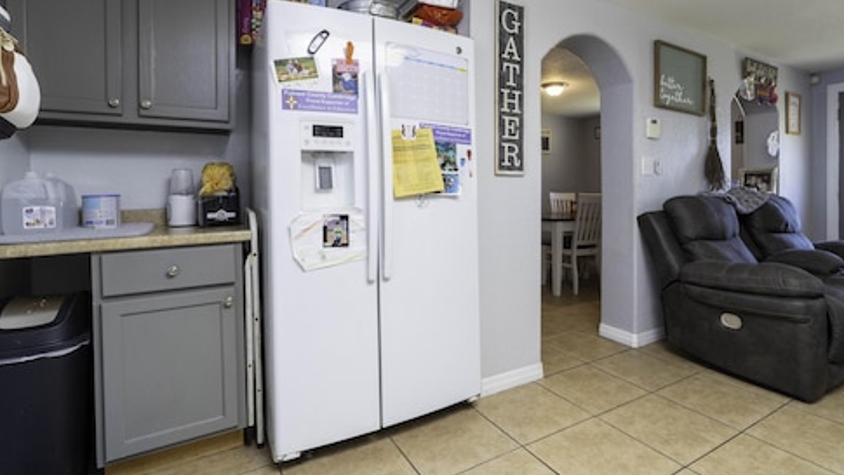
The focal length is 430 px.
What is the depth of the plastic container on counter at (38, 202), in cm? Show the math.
Edges: (0, 202), (77, 202)
Real size ≈ 30.3 cm
Size in the image = 77 - 0 = 77 px
Depth = focal length × real size / size in the image = 430 × 30.3 / 77 = 169.2 cm
